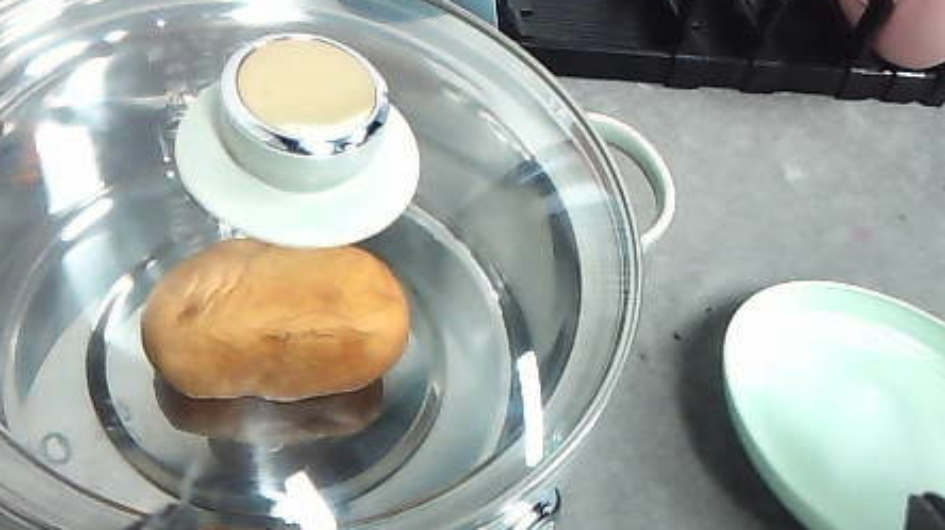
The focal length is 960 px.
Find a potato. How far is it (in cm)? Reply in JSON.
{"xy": [252, 316], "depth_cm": 33.9}
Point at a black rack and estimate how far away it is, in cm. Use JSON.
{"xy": [654, 7], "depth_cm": 63.9}
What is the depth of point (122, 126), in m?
0.361
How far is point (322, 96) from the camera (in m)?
0.274
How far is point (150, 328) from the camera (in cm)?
34.3
